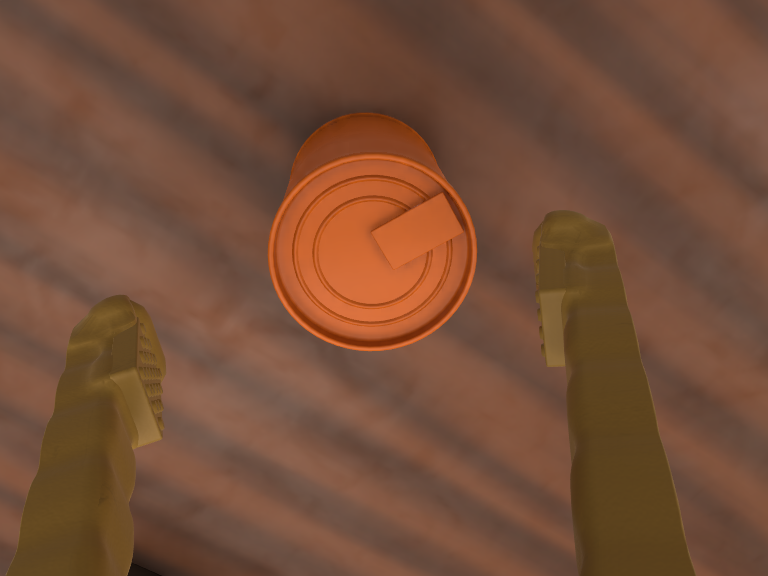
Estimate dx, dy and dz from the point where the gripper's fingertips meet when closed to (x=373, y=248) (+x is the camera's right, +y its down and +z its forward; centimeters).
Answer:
(0.7, -1.4, 2.5)

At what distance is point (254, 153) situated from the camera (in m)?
0.266

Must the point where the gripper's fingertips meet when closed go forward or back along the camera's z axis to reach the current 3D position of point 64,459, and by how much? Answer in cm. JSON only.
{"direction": "back", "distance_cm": 6.2}

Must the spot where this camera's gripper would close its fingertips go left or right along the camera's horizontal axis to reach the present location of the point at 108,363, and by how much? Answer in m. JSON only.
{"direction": "left", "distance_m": 0.047}

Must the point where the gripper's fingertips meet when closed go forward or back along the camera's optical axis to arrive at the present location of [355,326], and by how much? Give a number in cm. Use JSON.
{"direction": "forward", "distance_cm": 3.5}

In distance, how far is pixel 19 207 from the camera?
10.61 inches

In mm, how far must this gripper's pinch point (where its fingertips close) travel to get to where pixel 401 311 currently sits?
37

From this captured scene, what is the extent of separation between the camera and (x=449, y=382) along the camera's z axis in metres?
0.311

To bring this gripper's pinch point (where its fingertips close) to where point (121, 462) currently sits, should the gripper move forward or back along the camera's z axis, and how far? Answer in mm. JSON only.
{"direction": "back", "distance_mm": 55}

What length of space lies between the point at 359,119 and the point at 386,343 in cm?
9.1

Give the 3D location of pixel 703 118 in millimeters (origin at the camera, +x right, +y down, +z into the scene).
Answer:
(130, -69, 271)

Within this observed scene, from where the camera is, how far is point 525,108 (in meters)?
0.265

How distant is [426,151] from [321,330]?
0.076 metres

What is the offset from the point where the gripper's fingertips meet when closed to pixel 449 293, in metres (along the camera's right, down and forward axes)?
(0.030, 0.000, 0.032)

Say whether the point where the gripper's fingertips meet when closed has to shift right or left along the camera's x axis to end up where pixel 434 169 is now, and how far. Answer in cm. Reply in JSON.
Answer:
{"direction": "right", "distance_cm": 2.5}

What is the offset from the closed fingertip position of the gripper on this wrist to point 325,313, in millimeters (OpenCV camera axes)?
(-8, 6, 33)

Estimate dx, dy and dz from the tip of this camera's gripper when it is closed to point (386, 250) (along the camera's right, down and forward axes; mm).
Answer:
(11, -13, 24)

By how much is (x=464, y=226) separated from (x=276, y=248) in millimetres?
56

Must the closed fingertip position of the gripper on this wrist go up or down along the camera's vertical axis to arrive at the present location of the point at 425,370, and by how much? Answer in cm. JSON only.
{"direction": "down", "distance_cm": 3.6}

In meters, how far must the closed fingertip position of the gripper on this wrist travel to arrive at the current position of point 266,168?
0.114
